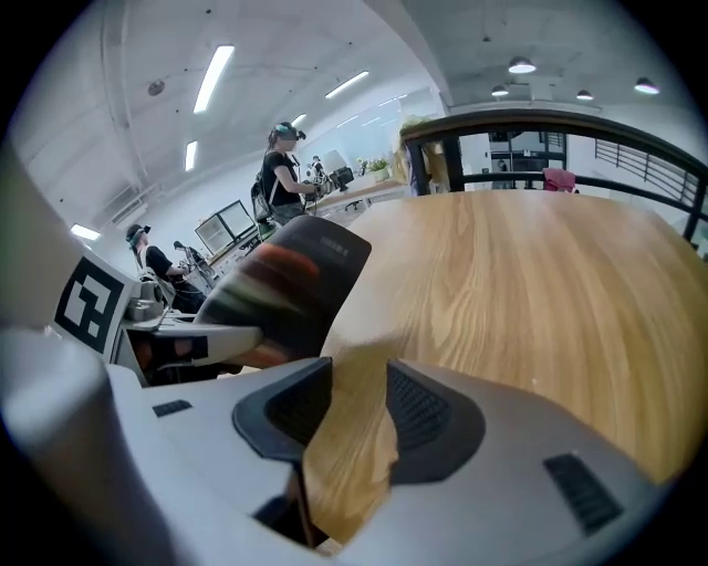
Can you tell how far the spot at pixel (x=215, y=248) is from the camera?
72.5 in
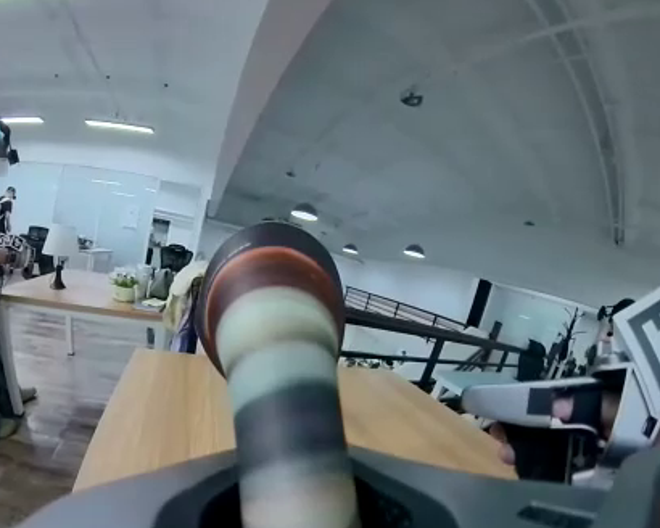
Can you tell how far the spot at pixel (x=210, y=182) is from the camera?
183.6 in
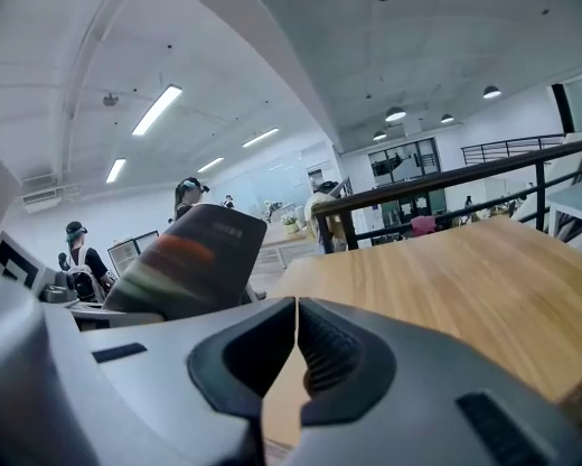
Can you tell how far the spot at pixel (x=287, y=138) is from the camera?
193.1 in
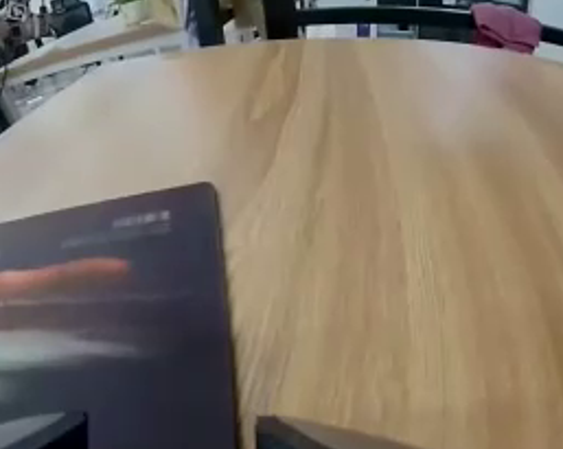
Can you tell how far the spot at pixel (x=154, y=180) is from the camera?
8.6 in
